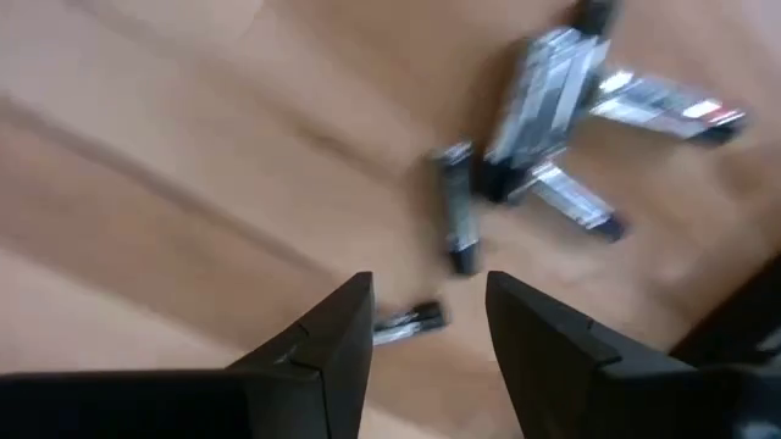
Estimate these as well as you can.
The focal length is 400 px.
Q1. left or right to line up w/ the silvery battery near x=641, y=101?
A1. Right

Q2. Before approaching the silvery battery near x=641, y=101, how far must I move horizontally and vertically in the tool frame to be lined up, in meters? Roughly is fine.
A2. 0.06m to the right, 0.05m up

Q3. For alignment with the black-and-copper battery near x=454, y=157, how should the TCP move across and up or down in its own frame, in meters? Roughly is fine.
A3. 0.01m to the right, 0.03m up

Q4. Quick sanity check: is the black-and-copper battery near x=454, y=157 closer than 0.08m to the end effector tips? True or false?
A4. True

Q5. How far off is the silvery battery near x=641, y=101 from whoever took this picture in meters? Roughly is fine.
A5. 0.12m

